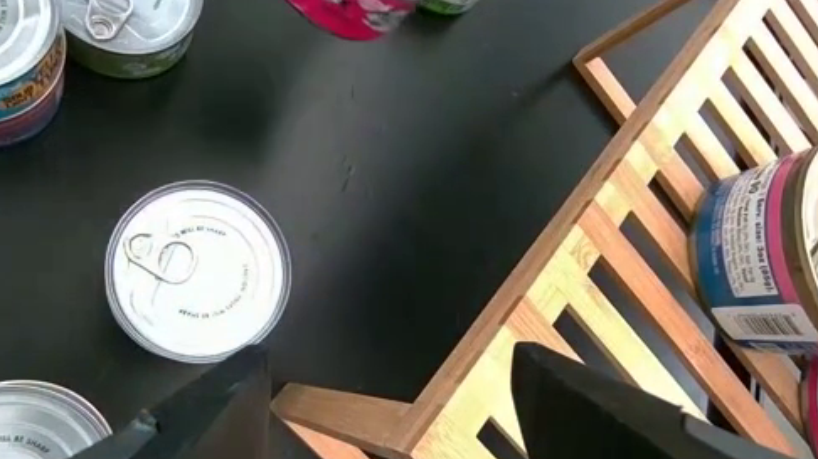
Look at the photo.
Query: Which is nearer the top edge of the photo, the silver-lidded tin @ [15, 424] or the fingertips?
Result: the fingertips
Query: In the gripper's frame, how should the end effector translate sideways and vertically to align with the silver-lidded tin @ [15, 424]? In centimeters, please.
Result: 13.3 cm left, 7.2 cm down
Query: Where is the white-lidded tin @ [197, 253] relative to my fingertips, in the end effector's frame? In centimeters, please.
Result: 7.4 cm left, 2.4 cm down, 15.2 cm forward
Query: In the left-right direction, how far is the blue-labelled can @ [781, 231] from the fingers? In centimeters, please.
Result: 15.2 cm right
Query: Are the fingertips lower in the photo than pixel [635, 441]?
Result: no
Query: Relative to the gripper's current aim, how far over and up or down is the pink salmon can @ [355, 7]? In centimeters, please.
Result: 0.1 cm left, 8.2 cm up
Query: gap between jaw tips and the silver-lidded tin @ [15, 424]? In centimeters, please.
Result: 17.2 cm
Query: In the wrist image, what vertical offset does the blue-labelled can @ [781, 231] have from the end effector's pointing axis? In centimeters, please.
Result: 0.3 cm up
